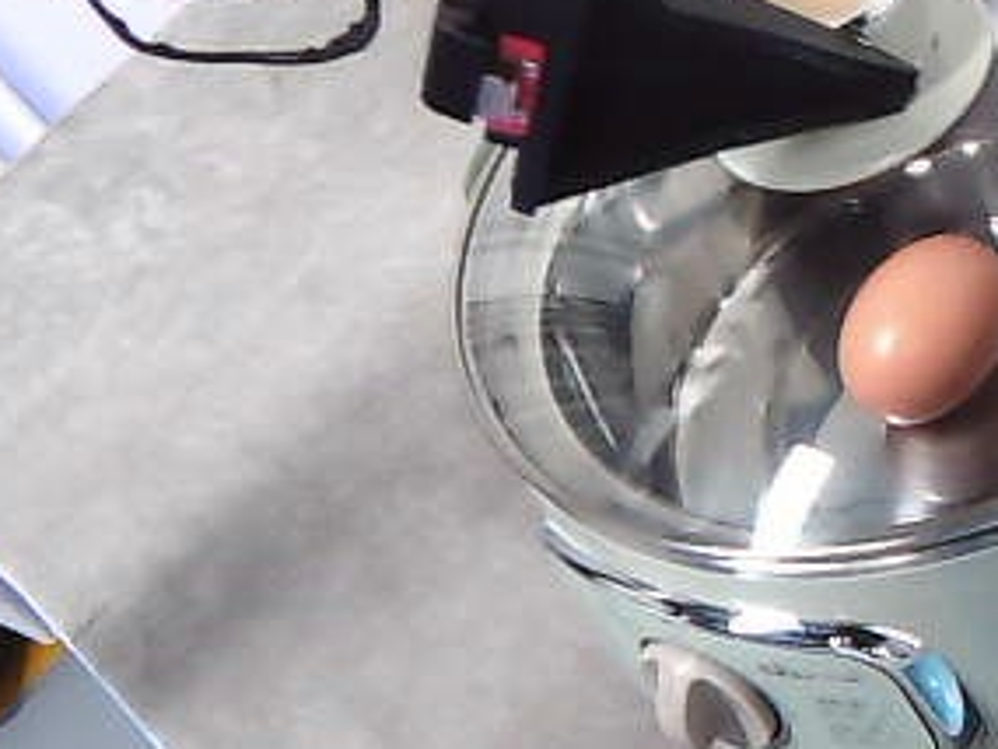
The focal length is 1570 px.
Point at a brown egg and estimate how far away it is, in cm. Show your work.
Location: (926, 323)
Edges: (883, 414), (971, 238)
Span in the image = sqrt((971 - 883)^2 + (414 - 238)^2) = 197 px
True span: about 5.4 cm
Distance = focal length * true span / span in the image = 1570 * 5.4 / 197 = 43.0 cm
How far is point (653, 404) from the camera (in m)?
0.470
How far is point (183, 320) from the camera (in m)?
0.714
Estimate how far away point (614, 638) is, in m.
0.411
